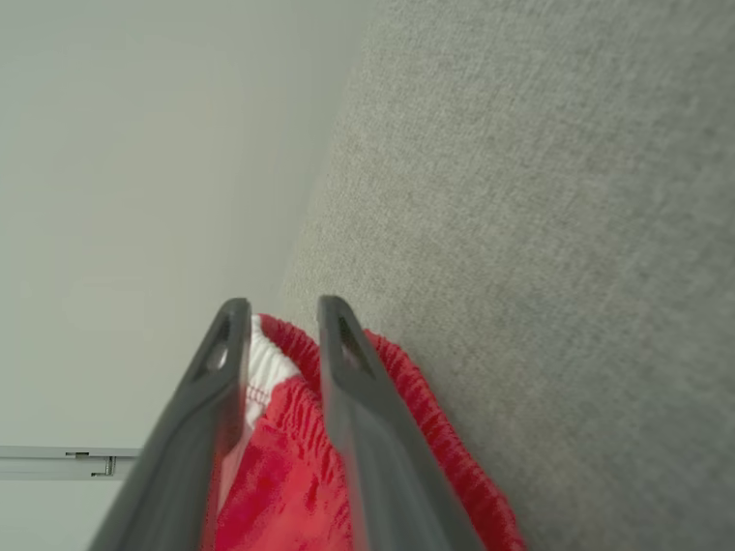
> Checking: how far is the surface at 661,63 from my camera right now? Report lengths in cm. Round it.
Its depth is about 12 centimetres.
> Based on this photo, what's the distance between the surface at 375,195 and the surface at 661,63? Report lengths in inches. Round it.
Estimated: 5 inches.
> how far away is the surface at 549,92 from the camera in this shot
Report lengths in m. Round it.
It's 0.14 metres away.
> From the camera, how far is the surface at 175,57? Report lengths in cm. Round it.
Approximately 43 centimetres.
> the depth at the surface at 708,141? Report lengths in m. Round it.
0.11 metres from the camera.
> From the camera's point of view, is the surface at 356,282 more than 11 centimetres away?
yes
